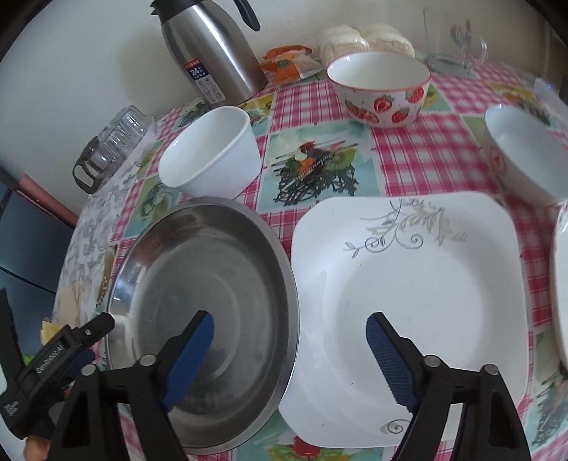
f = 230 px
| closer to camera (the spot at [192, 346] vs the square white plate at [414, 305]) | The spot at [192, 346]. |
| depth of the spot at [301, 395] | 0.115 meters. |
| the spot at [220, 353]–the spot at [248, 100] distance | 0.390 meters. |
